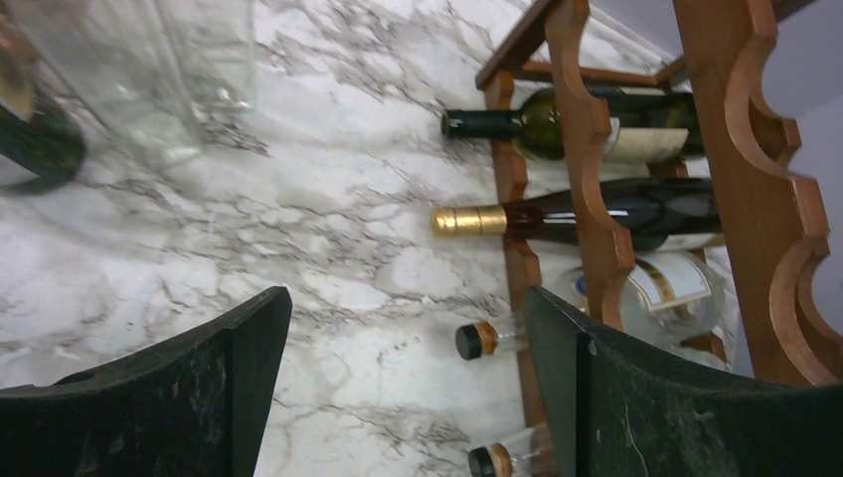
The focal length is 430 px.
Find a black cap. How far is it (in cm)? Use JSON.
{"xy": [469, 343], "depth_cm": 33.6}
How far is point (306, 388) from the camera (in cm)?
35.0
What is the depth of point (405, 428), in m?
0.37
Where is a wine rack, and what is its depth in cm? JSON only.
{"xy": [767, 198], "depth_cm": 19.4}
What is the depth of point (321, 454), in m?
0.34
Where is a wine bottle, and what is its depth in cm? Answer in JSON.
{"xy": [657, 134], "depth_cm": 41.8}
